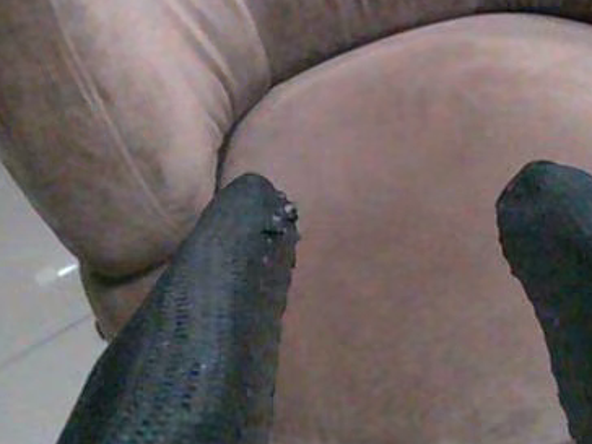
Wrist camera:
- Along the viewing direction, how far away is the spot at pixel <449, 47>?
- The spot at pixel <449, 47> sits about 78.5 cm away.
- From this vantage point, how far off is the spot at pixel <277, 163>?
- Its depth is about 69.2 cm.
- Distance of the spot at pixel <347, 88> from the lens?
- 76.1 cm or so.
- Is the spot at pixel <389, 78> more remote from the camera than the spot at pixel <563, 376>? Write 1 for yes and 0 for no.
- 1
